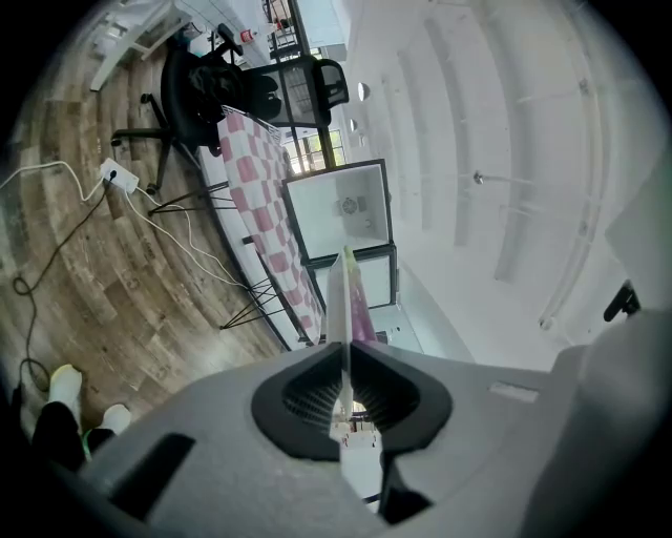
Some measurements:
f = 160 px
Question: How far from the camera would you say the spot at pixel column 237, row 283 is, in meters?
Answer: About 1.296 metres.

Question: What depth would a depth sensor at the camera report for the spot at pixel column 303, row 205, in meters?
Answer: About 0.922 metres.

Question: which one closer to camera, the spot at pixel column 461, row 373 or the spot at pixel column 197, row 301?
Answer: The spot at pixel column 461, row 373.

